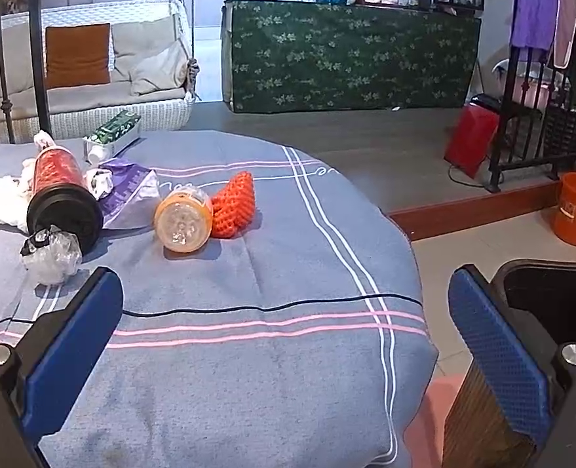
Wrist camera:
Operator: Find out if the spot at (48, 378) is farther than 0.029 m from the camera
Robot: yes
Operator: Say the depth of the spot at (296, 252). (Unit: meters) Answer in a sentence.
Robot: It's about 0.42 m away.
Operator: How long would a straight line from the spot at (483, 259) to the spot at (421, 214) be? (Unit: meters) Tell me briefly.
Robot: About 0.31 m apart.
Operator: Distance of the spot at (483, 259) from camera < 0.81 m?
Robot: no
